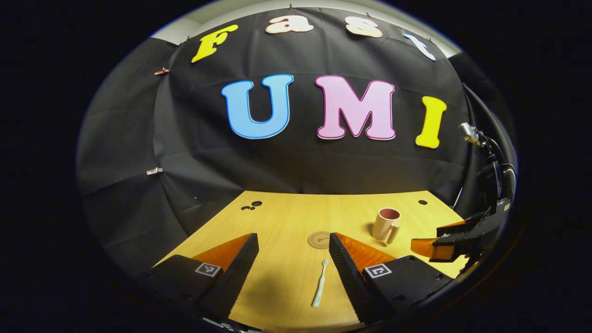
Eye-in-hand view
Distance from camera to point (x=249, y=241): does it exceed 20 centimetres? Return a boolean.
false
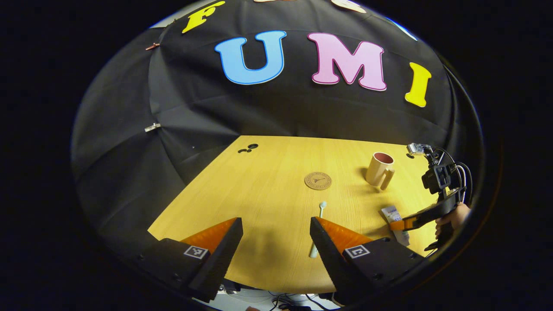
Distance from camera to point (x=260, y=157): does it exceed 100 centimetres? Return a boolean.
false
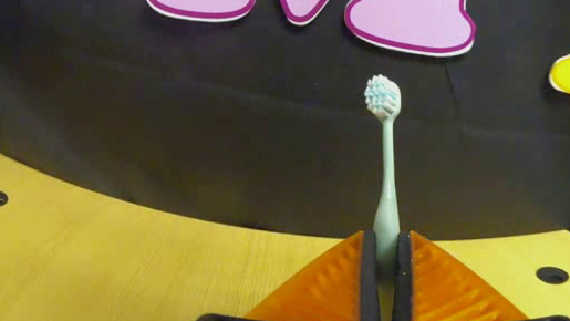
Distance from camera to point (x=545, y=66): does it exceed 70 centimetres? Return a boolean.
false
